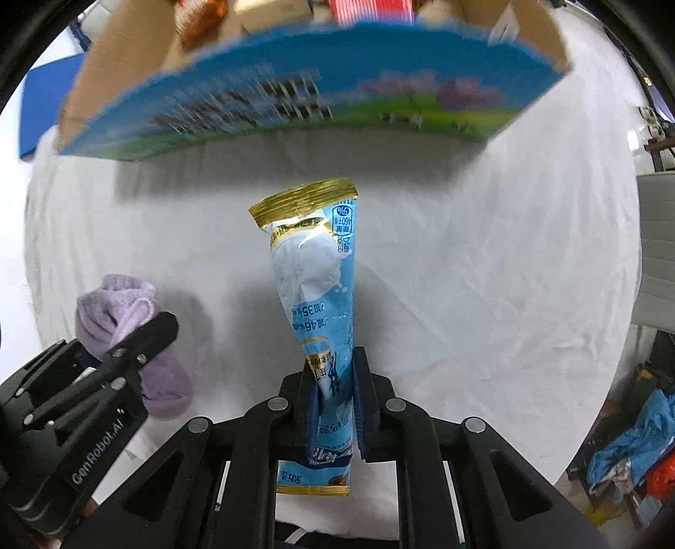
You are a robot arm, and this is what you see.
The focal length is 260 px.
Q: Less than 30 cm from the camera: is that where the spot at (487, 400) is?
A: Yes.
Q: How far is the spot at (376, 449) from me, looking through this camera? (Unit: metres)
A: 0.060 m.
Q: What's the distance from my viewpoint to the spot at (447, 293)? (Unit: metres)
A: 0.160 m.
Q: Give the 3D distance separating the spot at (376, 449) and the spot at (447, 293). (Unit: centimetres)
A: 12.4 cm.
